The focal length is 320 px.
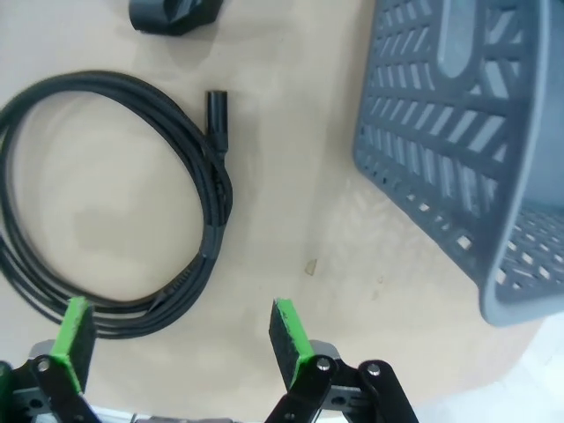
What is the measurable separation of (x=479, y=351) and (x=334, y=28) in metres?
0.329

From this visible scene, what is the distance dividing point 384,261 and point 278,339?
11.8 centimetres

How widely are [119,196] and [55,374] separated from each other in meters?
0.125

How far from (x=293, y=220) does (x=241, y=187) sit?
3.8 centimetres

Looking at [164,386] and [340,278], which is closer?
[340,278]

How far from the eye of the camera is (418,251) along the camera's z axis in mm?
209

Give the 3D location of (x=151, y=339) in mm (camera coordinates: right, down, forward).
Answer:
(-101, 94, 219)

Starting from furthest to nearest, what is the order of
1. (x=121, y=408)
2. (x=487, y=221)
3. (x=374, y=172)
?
(x=121, y=408) > (x=374, y=172) > (x=487, y=221)

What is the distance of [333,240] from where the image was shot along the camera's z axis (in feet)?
0.651

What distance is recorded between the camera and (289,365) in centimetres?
10.3

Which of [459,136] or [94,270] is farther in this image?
[94,270]

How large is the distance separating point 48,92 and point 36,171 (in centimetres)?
5.4

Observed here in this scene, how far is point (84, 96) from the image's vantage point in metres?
0.147

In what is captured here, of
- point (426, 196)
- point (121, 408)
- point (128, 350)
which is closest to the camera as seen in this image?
point (426, 196)

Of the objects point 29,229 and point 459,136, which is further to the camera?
point 29,229

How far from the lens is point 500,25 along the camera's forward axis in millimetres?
63

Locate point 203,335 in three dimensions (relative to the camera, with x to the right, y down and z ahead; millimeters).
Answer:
(-58, 87, 220)

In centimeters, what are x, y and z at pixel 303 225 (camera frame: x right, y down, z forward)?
(1.3, 0.5, 19.2)

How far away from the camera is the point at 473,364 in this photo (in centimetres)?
28.3

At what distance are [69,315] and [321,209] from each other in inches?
5.68

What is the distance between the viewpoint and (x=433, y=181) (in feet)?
0.341

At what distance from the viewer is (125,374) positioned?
0.234 m

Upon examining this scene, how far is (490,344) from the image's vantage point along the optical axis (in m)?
0.273
